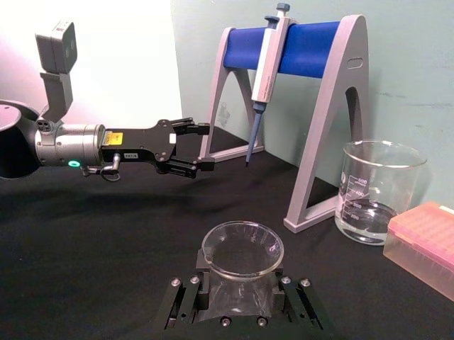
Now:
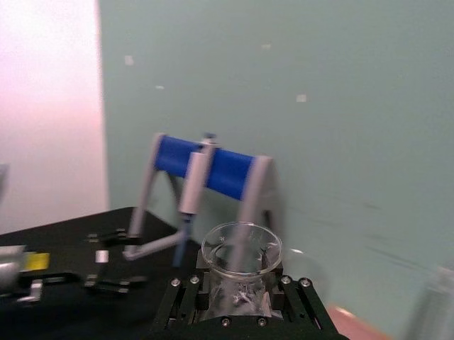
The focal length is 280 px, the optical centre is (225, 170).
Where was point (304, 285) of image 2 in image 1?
on the gripper
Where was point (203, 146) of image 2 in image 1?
[276, 21]
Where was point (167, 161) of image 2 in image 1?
[236, 56]
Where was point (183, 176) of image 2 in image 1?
[254, 68]
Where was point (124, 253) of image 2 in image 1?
[197, 159]
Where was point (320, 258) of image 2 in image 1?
[419, 151]
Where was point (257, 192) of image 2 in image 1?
[342, 60]
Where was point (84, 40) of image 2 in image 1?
out of view
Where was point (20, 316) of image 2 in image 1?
[111, 199]
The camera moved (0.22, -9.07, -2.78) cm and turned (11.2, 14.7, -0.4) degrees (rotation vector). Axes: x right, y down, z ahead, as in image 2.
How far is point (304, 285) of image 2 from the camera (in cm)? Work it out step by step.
Same point in image 1: it moves with the camera, so can't triangulate
Depth ~ 14.0 cm
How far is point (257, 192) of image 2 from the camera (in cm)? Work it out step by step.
Same point in image 1: (342, 60)
Lens distortion: small
Corrected for the turn = (342, 60) rotated by (-11.2, -14.7, 0.4) degrees = (261, 125)
Shift in y = 125 - 192 = -67 px
Pixels from centre = 125 - 170 = -45 px
Depth = (focal length * move down - pixels from centre * move ahead) / shift = (280 * (-9.07) - (-45) * (-2.78)) / (-67) = (-2539.6 - 125.1) / (-67) = -2664.7 / (-67) = 39.8 cm
